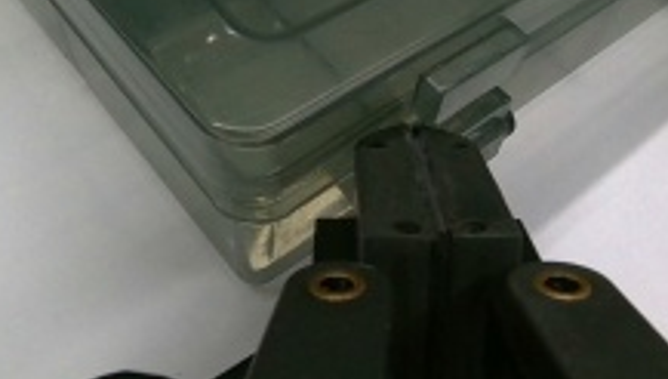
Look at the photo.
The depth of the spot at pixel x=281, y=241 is 10.2 cm.
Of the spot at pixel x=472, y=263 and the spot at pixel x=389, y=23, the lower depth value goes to the spot at pixel x=472, y=263.
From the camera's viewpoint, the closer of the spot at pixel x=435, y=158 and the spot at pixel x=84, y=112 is the spot at pixel x=435, y=158.
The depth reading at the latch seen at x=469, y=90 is 9.7 cm.
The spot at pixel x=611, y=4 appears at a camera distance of 13.9 cm.
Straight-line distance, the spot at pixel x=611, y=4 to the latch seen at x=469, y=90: 6.3 cm.
